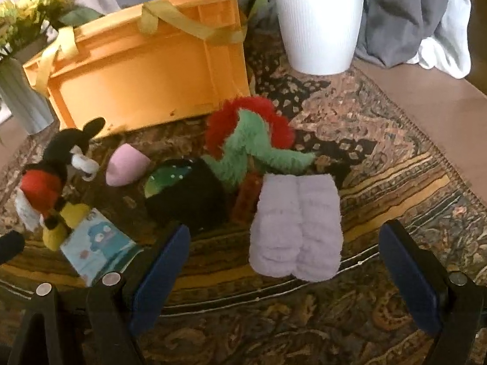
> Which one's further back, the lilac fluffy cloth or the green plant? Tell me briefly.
The green plant is the farther one.
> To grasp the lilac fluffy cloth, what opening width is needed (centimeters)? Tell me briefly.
5.4 centimetres
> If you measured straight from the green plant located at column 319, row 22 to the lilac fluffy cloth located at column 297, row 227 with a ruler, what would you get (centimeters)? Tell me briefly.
Estimated: 29.2 centimetres.
